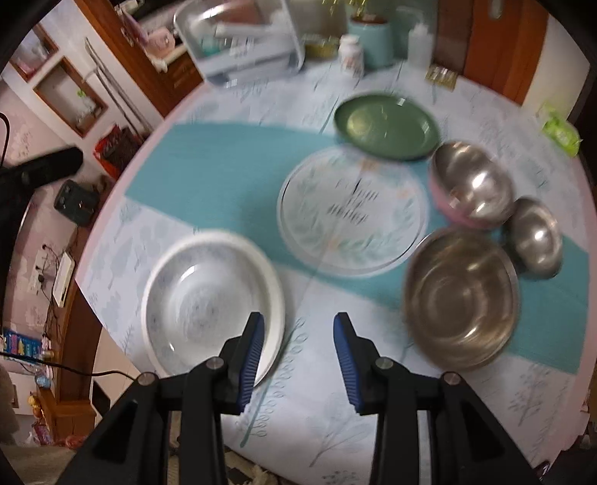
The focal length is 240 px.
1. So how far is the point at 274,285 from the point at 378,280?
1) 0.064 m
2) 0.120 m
2)
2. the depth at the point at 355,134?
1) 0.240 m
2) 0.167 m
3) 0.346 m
3)
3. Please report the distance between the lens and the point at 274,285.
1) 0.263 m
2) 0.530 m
1)
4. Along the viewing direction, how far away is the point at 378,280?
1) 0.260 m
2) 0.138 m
1)
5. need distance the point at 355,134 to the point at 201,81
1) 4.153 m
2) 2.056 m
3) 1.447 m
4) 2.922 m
3)
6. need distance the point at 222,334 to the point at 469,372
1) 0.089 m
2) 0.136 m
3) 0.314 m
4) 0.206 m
3)
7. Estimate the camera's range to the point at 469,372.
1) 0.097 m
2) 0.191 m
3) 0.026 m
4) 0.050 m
2)
